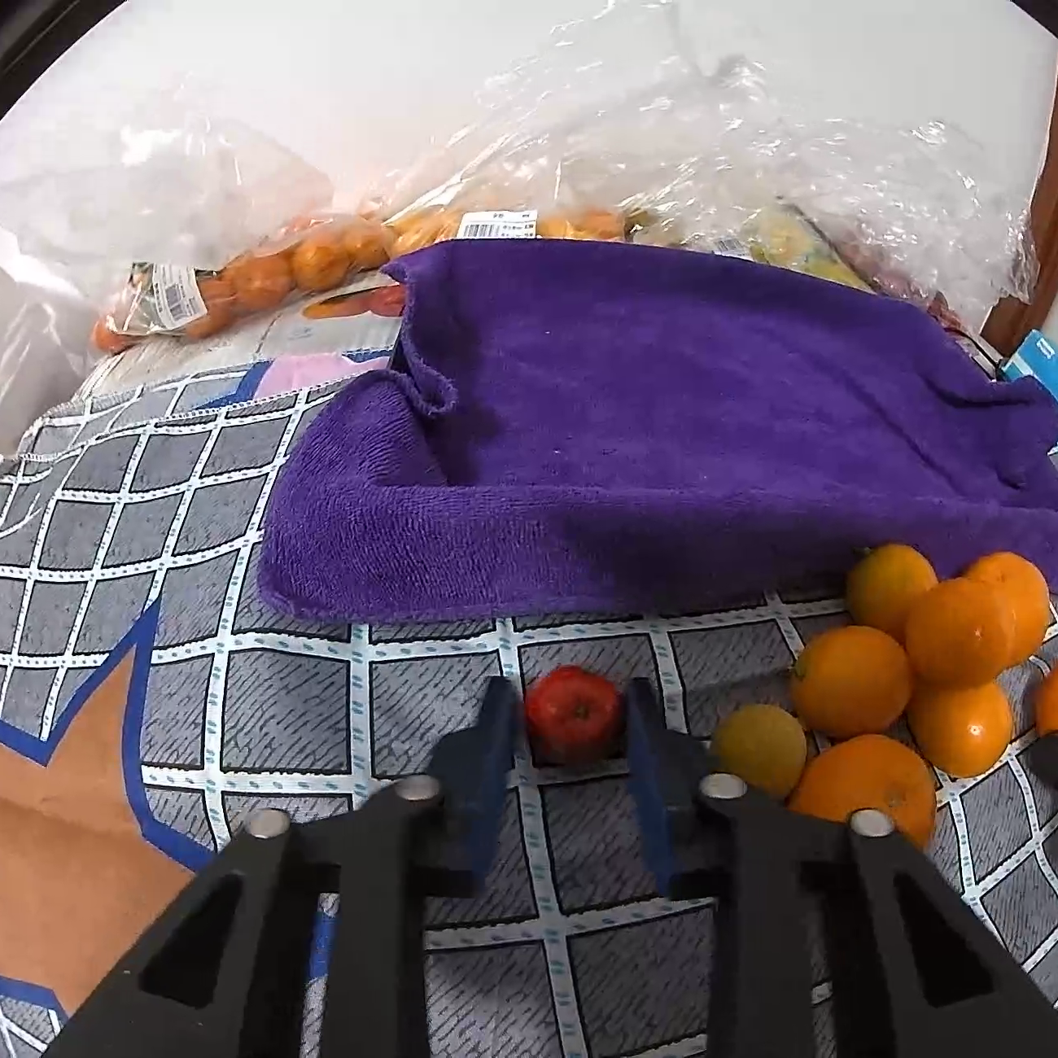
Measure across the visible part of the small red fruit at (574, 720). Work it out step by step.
Physical span: about 2.5 cm
Endpoints: (574, 665), (574, 766)
Apparent span = 766 - 665 = 101 px
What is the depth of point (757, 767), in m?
0.104
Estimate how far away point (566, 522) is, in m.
0.122
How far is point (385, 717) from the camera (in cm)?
11.8
